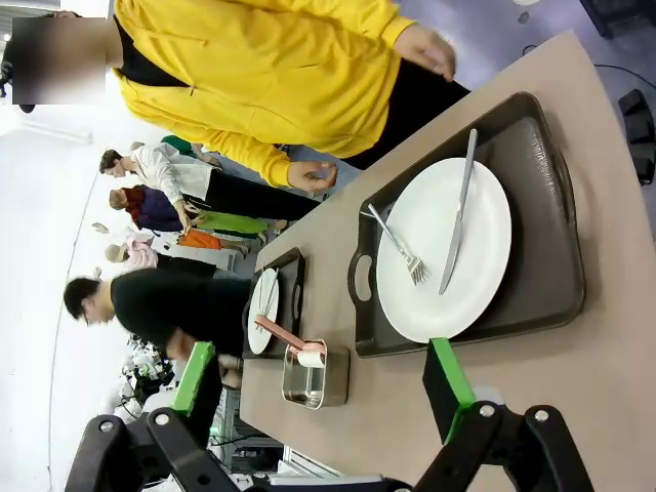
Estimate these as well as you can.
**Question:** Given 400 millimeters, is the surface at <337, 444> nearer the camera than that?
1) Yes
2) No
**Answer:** 2)

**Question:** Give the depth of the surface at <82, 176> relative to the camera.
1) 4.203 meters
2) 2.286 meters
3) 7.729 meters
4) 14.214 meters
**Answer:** 1)

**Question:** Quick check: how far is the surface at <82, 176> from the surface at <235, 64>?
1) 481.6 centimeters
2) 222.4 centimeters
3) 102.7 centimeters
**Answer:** 1)

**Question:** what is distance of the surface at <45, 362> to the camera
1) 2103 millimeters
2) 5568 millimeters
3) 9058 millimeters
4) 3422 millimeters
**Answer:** 4)

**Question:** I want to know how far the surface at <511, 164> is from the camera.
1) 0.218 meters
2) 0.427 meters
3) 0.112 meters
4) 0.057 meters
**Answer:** 2)

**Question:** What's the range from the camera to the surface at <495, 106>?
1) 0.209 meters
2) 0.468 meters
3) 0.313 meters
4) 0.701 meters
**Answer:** 2)

